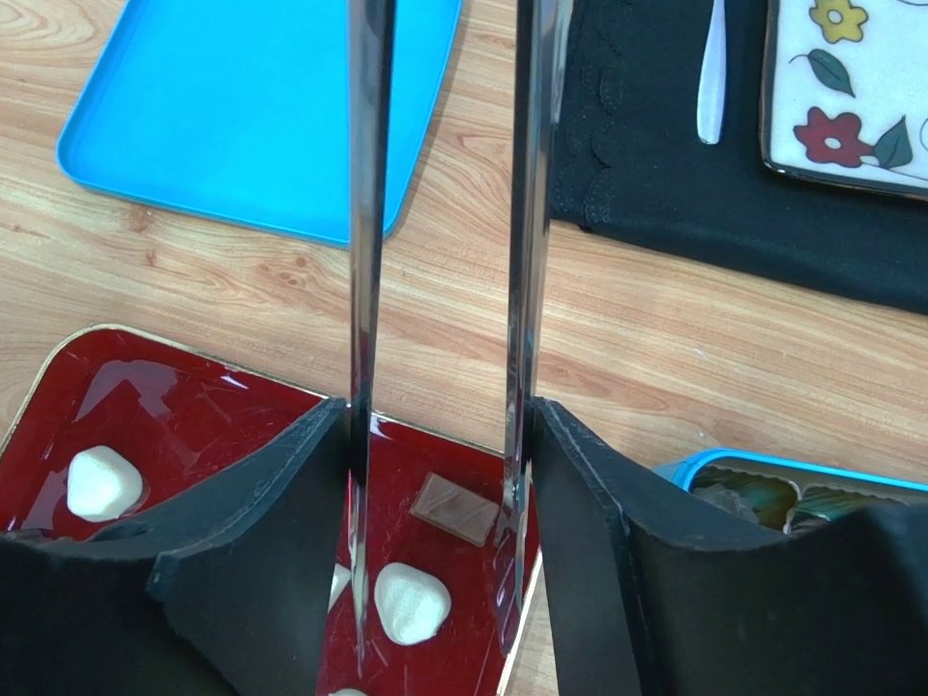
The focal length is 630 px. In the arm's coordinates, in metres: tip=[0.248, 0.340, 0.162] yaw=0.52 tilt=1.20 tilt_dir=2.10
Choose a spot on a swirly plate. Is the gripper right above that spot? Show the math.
Swirly plate: at (913, 104)
Going straight down, the gripper lands at: (447, 477)
Offset right in the picture: about 0.244 m
Offset up in the picture: about 0.188 m
Picture right, in the arm's axes = (cos(yaw), sin(yaw)) = (cos(0.52), sin(0.52)) = (0.868, 0.497)
Picture up, in the arm's axes = (-sin(yaw), cos(yaw)) = (-0.497, 0.868)
Move = offset right * picture right + offset up * picture up = 0.244 * (0.868, 0.497) + 0.188 * (-0.497, 0.868) = (0.118, 0.284) m
Target = tip + move = (0.248, 0.340) + (0.118, 0.284) = (0.366, 0.624) m
Length of the move = sqrt(0.118^2 + 0.284^2) = 0.308 m
Lined up (within 0.02 m)? 0.308 >= 0.02, so no
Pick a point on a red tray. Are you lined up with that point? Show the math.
Red tray: at (134, 394)
Going straight down, the gripper lands at: (447, 477)
Offset right in the picture: about -0.150 m
Offset up in the picture: about 0.041 m
Picture right, in the arm's axes = (cos(yaw), sin(yaw)) = (cos(0.52), sin(0.52)) = (0.868, 0.497)
Picture up, in the arm's axes = (-sin(yaw), cos(yaw)) = (-0.497, 0.868)
Move = offset right * picture right + offset up * picture up = -0.150 * (0.868, 0.497) + 0.041 * (-0.497, 0.868) = (-0.151, -0.039) m
Target = tip + move = (0.248, 0.340) + (-0.151, -0.039) = (0.097, 0.301) m
Length of the move = sqrt((-0.151)^2 + (-0.039)^2) = 0.156 m
Lined up (within 0.02 m)? 0.156 >= 0.02, so no
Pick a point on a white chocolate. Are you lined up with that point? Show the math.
White chocolate: at (104, 479)
Going straight down, the gripper lands at: (447, 477)
Offset right in the picture: about -0.149 m
Offset up in the picture: about -0.001 m
Picture right, in the arm's axes = (cos(yaw), sin(yaw)) = (cos(0.52), sin(0.52)) = (0.868, 0.497)
Picture up, in the arm's axes = (-sin(yaw), cos(yaw)) = (-0.497, 0.868)
Move = offset right * picture right + offset up * picture up = -0.149 * (0.868, 0.497) + (-0.001) * (-0.497, 0.868) = (-0.129, -0.075) m
Target = tip + move = (0.248, 0.340) + (-0.129, -0.075) = (0.119, 0.265) m
Length of the move = sqrt((-0.129)^2 + (-0.075)^2) = 0.149 m
Lined up (within 0.02 m)? 0.149 >= 0.02, so no
